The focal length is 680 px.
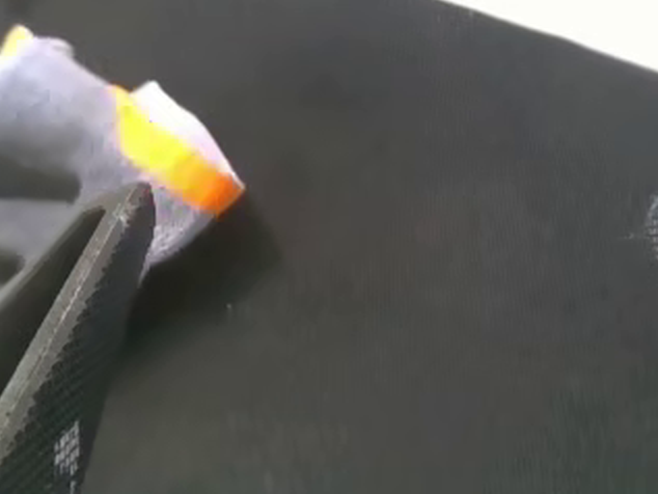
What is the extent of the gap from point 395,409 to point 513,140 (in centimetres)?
14.1

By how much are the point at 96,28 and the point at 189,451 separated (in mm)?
302

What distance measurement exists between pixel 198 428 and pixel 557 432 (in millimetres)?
139

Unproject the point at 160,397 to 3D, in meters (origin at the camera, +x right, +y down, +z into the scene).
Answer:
(-0.070, 0.063, 0.285)

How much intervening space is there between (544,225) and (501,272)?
1.19 inches

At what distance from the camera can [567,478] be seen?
232 mm

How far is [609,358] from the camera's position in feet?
0.82

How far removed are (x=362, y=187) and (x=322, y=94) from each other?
0.07 m

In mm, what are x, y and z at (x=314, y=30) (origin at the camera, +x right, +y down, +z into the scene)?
(-8, -127, 394)

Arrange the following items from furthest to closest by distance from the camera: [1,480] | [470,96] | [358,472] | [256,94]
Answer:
[256,94]
[470,96]
[358,472]
[1,480]

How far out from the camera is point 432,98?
343 mm

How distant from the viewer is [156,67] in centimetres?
40.6

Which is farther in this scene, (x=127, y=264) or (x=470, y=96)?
(x=470, y=96)

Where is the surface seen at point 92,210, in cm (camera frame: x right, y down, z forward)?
(-3.9, -0.6, 11.3)

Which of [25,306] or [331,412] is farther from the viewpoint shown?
[331,412]

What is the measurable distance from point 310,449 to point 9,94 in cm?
19.0

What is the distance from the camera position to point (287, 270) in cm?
30.6

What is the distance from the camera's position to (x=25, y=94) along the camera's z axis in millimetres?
281

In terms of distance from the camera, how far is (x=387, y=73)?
36.0cm

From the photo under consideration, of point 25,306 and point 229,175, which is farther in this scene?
point 229,175

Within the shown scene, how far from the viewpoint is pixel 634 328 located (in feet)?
0.84

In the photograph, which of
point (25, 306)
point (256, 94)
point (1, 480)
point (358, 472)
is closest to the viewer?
point (1, 480)

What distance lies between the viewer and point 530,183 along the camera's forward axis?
0.988 ft
